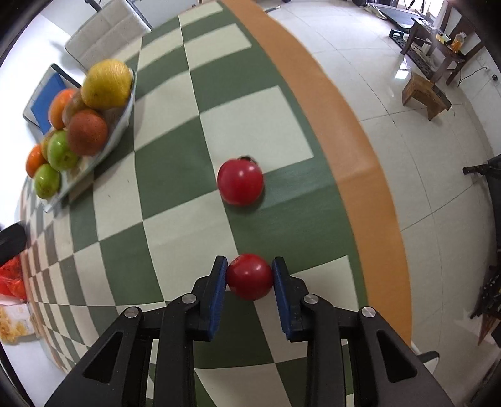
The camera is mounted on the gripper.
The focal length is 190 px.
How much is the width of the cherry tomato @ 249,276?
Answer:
2.9 centimeters
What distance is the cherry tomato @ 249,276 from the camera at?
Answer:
10.9 centimeters
